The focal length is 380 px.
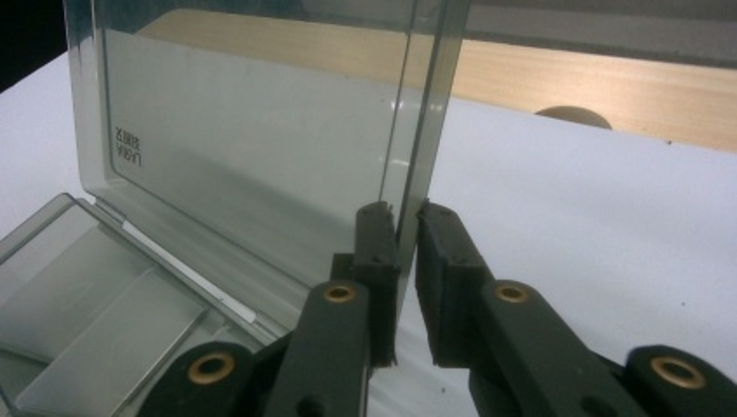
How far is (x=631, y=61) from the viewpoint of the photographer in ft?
0.827

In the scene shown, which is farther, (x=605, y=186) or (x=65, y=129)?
(x=65, y=129)

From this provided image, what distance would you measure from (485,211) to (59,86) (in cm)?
45.2

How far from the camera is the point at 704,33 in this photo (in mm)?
1210

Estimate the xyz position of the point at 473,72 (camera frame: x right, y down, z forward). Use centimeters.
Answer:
(8.0, -10.3, 28.6)

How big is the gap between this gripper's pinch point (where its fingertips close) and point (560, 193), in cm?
10.7

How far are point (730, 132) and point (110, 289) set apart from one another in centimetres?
33.0

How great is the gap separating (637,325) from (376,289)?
117 mm

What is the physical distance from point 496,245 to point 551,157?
6.1cm

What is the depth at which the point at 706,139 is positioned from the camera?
202 millimetres

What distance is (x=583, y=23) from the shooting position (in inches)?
54.69

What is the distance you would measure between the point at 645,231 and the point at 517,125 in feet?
0.279

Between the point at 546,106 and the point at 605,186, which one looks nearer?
the point at 605,186

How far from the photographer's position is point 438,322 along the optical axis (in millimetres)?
78

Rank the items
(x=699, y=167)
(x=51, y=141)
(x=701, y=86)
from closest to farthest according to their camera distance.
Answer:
(x=699, y=167) < (x=701, y=86) < (x=51, y=141)

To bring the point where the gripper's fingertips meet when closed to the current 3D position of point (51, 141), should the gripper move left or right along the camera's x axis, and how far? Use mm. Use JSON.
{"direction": "left", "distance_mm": 283}

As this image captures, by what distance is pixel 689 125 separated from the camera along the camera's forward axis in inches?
8.26

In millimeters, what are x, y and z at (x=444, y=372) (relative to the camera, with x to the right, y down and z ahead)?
(29, 63, 144)

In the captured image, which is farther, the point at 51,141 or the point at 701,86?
the point at 51,141

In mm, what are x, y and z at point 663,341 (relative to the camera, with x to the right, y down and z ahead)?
(104, 47, 133)

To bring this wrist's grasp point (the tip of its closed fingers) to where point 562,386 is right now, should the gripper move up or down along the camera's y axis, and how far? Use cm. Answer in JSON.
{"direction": "down", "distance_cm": 1.6}

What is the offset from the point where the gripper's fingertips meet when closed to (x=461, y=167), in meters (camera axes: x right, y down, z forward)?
(0.041, -0.028, 0.091)

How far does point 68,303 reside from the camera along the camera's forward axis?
0.173 meters

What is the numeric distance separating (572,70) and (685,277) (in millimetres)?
171

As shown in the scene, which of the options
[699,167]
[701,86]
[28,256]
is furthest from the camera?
[701,86]

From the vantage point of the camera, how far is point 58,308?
17.0 centimetres

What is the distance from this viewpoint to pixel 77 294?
17.5cm
